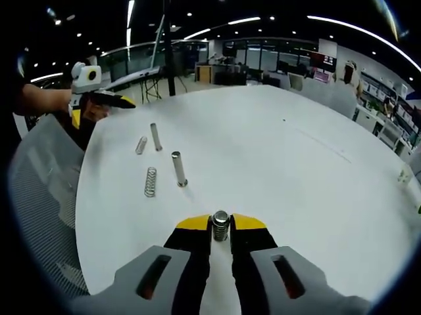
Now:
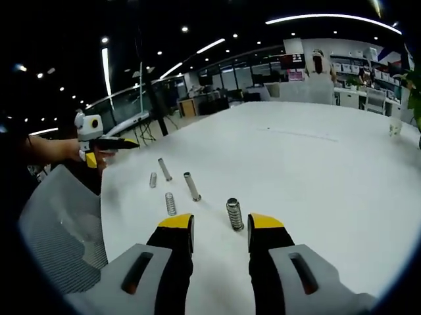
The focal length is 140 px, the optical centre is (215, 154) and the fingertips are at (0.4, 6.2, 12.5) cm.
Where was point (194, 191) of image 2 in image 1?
[181, 174]
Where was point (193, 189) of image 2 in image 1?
[180, 172]
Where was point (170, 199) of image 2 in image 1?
[151, 175]
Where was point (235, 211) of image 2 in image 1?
[222, 229]
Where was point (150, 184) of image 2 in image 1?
[136, 149]
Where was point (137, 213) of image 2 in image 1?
[113, 182]
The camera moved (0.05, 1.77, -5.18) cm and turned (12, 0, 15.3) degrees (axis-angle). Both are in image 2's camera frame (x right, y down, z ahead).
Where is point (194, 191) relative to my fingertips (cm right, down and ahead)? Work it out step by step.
In image 1: (181, 174)
Lens distortion: small
With the camera's turn undone = (181, 174) rotated by (-12, 0, -15.3) degrees = (190, 214)
Parallax in y = 214 - 191 = 23 px
Pixels from centre = 214 - 154 = 60 px
Depth = (focal length · move down - pixels from centre · move ahead) / parallax = (140 · 1.77 - 60 · (-5.18)) / 23 = (247.8 - (-310.8)) / 23 = 558.6 / 23 = 24.3 cm
Right of the camera ≈ -3.8 cm
Down from the camera ≈ 6.6 cm
From the fingertips = (right, down, depth) - fingertips = (-3.8, 6.6, 24.3) - (0.4, 6.2, 12.5) = (-4.2, 0.4, 11.8) cm
Between the fingers? no
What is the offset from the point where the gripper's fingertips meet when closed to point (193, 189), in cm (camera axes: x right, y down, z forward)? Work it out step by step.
In image 1: (180, 172)
Lens distortion: small
With the camera's turn undone = (180, 172) rotated by (-12, 0, -15.3) degrees = (188, 212)
Parallax in y = 212 - 189 = 23 px
Pixels from centre = 212 - 154 = 58 px
Depth = (focal length · move down - pixels from centre · move ahead) / parallax = (140 · 1.77 - 58 · (-5.18)) / 23 = (247.8 - (-300.44)) / 23 = 548.24 / 23 = 23.8 cm
Right of the camera ≈ -3.9 cm
Down from the camera ≈ 6.1 cm
From the fingertips = (right, down, depth) - fingertips = (-3.9, 6.1, 23.8) - (0.4, 6.2, 12.5) = (-4.3, -0.1, 11.3) cm
Between the fingers? no
